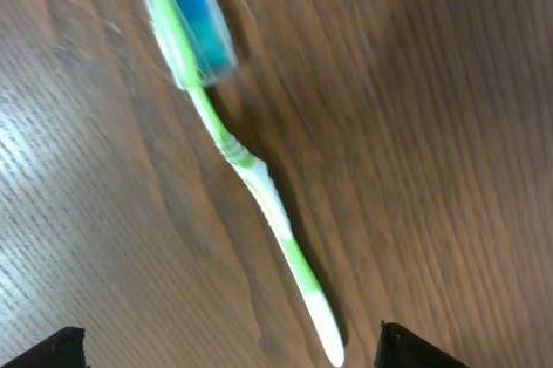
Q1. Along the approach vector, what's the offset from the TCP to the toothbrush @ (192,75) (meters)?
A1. About 0.074 meters.

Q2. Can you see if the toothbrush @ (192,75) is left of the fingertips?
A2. Yes

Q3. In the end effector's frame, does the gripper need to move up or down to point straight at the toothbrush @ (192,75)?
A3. Up.

